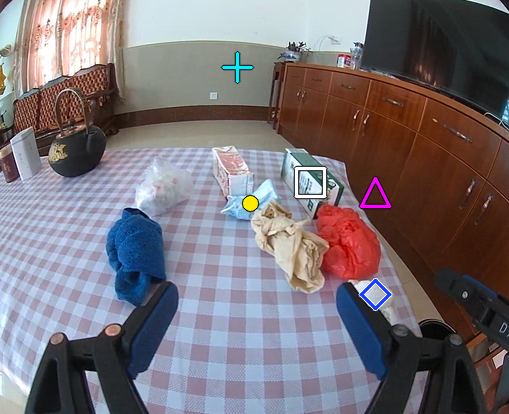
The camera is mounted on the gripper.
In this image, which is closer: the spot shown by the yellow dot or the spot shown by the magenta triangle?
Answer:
the spot shown by the yellow dot
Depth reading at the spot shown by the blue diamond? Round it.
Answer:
6 inches
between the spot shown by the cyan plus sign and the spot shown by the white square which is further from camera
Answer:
the spot shown by the cyan plus sign
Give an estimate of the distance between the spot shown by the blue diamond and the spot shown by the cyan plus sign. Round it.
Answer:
103 inches
